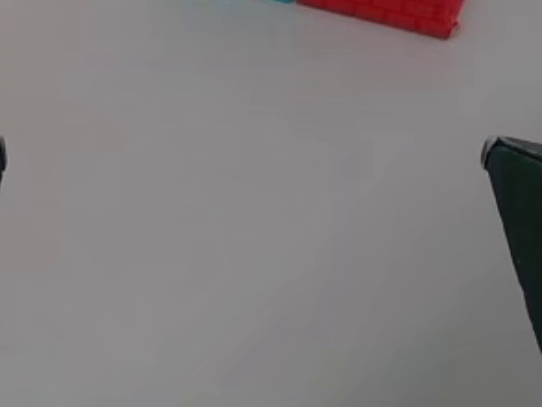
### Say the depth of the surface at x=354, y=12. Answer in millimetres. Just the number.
320

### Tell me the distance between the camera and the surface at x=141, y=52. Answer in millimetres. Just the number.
314

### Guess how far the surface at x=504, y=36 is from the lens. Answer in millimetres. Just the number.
313

